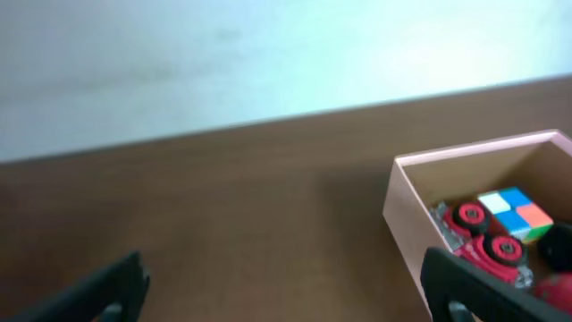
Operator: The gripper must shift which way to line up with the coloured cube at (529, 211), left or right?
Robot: right
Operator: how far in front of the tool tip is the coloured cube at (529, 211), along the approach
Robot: approximately 18.6 centimeters
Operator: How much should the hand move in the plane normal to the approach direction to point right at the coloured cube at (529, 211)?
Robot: right: 26.4 centimeters and down: 11.3 centimeters
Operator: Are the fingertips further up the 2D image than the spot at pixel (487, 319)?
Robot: yes
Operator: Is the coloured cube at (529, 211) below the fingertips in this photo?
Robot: no
